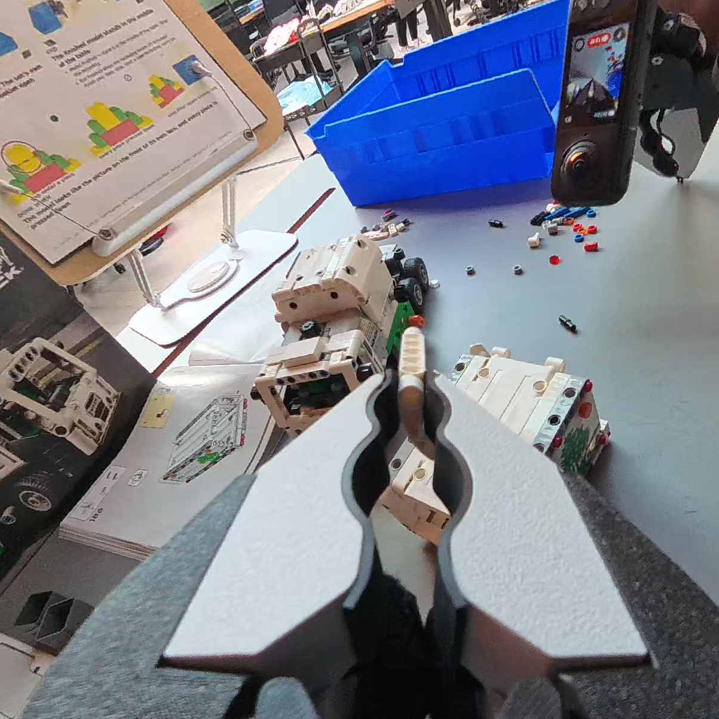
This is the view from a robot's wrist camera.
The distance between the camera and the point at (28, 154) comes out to 52 centimetres.
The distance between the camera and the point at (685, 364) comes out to 27 centimetres.
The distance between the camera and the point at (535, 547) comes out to 7 centimetres.
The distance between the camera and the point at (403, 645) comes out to 20 centimetres.
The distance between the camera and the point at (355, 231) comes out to 62 centimetres.
